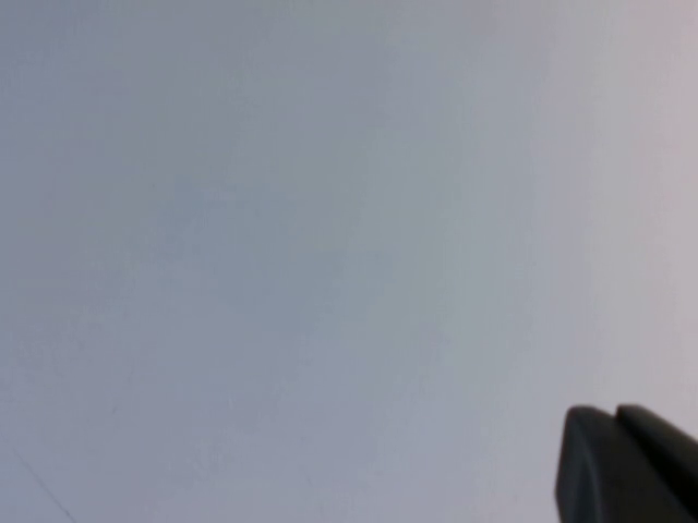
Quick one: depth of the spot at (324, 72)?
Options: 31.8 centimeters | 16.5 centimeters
31.8 centimeters
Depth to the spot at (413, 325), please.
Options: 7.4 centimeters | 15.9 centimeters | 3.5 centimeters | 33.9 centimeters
33.9 centimeters
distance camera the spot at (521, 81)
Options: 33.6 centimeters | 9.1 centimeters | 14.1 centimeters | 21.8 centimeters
33.6 centimeters
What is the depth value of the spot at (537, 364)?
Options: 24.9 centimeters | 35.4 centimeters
35.4 centimeters
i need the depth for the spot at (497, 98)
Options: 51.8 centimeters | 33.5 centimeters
33.5 centimeters
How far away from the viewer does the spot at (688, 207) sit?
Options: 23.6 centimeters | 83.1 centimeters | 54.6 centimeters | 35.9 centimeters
35.9 centimeters
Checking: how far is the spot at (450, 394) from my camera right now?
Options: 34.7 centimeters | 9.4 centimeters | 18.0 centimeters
34.7 centimeters
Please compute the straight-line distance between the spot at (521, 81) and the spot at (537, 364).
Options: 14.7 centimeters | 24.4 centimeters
14.7 centimeters
